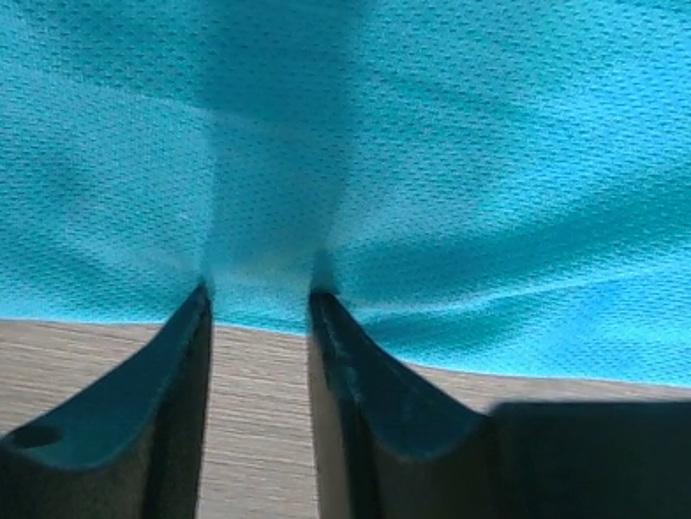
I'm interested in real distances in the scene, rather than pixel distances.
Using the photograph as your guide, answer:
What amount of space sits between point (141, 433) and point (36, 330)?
0.329 feet

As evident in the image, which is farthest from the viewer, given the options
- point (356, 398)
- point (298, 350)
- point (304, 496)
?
point (304, 496)

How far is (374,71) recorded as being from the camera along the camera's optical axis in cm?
10.1

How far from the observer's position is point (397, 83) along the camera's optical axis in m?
0.102

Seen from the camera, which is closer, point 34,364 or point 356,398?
point 356,398

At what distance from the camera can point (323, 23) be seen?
0.095m

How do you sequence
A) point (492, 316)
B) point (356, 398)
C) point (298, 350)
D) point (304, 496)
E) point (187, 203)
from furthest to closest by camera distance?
point (304, 496) > point (298, 350) > point (492, 316) > point (187, 203) > point (356, 398)

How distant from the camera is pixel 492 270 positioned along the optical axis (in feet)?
0.436

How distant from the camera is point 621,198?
119mm

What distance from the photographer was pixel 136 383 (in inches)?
3.67

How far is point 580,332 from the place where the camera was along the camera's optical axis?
0.486ft

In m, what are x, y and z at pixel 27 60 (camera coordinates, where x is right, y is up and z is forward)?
(-0.047, 0.030, 0.097)

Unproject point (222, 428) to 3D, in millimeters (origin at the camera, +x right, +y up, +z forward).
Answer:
(-35, -48, 198)

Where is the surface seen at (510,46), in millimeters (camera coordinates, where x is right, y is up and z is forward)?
(23, 30, 98)

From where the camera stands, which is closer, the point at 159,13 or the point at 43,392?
the point at 159,13

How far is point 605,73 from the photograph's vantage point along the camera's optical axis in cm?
10.1

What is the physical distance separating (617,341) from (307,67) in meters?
0.092

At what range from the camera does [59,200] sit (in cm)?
12.1

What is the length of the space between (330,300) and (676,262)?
64 millimetres

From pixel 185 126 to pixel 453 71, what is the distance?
0.042 m

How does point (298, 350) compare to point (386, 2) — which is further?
point (298, 350)

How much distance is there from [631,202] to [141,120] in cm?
8.2

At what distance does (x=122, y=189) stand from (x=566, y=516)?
10.0cm
